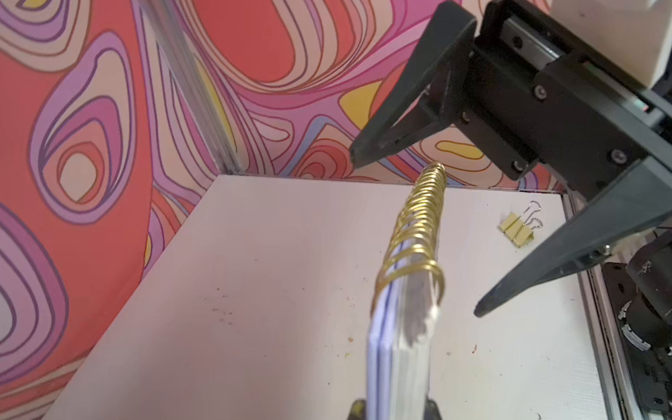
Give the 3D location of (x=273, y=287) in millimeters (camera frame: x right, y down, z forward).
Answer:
(-94, 116, 592)

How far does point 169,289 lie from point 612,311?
0.672 metres

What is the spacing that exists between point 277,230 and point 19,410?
39.8 centimetres

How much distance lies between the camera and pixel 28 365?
52.7 centimetres

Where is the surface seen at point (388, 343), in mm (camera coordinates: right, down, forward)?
(10, 23, 66)

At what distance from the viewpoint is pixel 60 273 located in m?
0.563

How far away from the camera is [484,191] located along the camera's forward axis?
2.133ft

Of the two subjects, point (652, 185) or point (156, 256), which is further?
point (156, 256)

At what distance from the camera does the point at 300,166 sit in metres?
0.831

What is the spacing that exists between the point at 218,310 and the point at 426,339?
0.566 metres

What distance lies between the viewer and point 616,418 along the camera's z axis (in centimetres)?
37.4

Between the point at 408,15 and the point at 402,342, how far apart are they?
1.925ft

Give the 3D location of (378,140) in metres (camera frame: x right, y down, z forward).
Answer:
(0.021, -0.031, 0.174)

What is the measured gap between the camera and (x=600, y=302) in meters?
0.465

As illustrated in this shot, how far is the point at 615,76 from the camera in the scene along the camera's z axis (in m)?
0.138

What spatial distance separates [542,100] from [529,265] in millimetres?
75

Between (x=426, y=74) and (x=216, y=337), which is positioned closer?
(x=426, y=74)

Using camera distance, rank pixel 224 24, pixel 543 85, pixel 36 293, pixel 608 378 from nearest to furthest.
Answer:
1. pixel 543 85
2. pixel 608 378
3. pixel 36 293
4. pixel 224 24

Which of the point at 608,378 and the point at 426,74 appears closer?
the point at 426,74

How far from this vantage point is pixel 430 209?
0.110 meters

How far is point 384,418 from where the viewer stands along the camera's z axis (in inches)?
2.69

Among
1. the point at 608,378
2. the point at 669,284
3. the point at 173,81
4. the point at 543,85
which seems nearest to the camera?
the point at 543,85

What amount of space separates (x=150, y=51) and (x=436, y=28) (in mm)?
655
